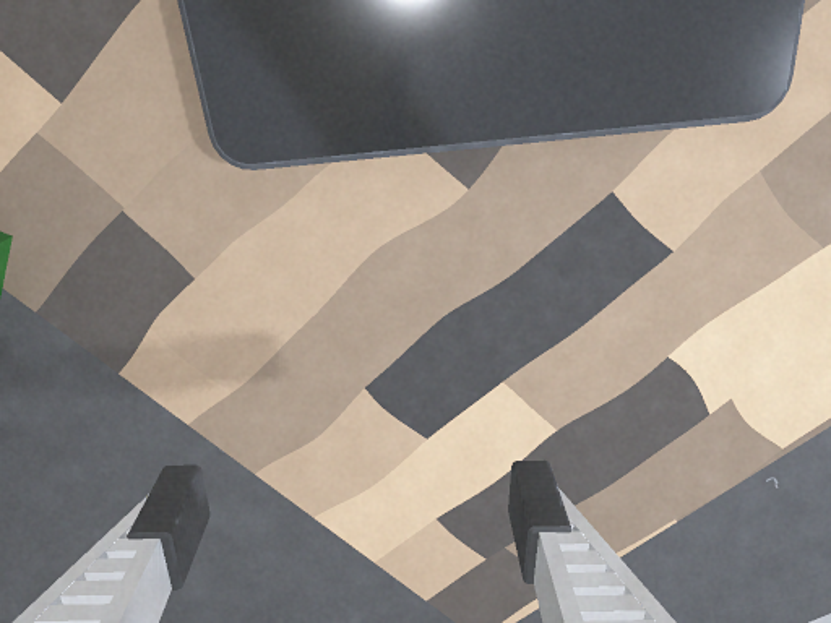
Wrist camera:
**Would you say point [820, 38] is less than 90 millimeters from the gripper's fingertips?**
No.

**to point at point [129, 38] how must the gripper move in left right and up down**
Left by 59 millimeters / up by 85 millimeters.

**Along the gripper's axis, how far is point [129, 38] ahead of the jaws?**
69 millimeters.

